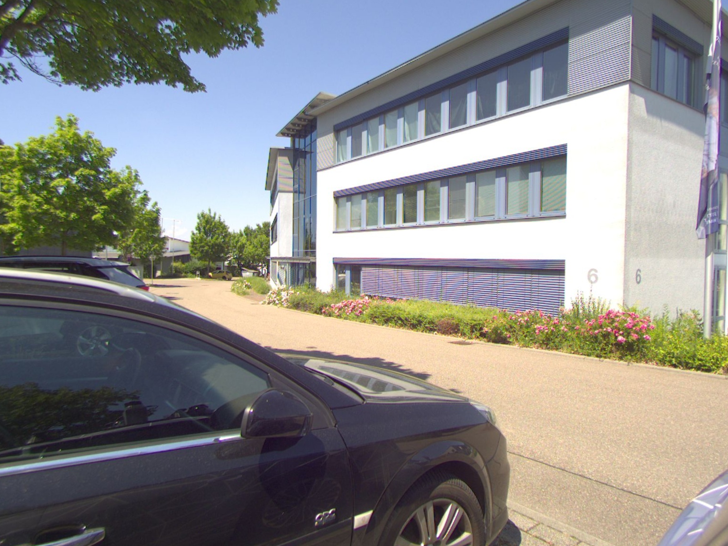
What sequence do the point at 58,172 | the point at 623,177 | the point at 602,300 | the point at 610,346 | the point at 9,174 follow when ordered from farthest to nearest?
the point at 58,172 → the point at 9,174 → the point at 623,177 → the point at 602,300 → the point at 610,346

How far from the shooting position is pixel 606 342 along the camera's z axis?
30.8 ft

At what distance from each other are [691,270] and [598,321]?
7456 mm

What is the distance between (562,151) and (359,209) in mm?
10252

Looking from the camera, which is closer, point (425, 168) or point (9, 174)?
point (425, 168)

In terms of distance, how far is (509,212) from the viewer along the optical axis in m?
15.5

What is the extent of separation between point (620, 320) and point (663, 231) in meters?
6.10

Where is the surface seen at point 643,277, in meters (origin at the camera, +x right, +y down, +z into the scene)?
(7.42, 0.10, 13.10)

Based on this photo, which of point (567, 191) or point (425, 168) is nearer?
point (567, 191)

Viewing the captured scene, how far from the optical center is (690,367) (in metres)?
8.29

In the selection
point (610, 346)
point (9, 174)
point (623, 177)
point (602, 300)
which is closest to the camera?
point (610, 346)

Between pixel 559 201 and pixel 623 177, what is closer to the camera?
pixel 623 177

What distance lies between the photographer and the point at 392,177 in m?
19.9

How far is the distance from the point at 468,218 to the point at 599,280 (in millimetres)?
5013

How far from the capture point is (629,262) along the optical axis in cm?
1263

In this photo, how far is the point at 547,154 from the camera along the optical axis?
14.3 m

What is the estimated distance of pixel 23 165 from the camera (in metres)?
20.4

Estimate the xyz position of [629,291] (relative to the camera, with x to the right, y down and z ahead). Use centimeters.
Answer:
(682, 45, 1268)

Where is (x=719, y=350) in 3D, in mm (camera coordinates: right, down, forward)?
(6020, 1256, 8481)

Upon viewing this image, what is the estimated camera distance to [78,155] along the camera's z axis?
868 inches

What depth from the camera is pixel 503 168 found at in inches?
618

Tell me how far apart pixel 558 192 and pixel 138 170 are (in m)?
34.9

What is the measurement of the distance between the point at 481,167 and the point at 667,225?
5556 millimetres
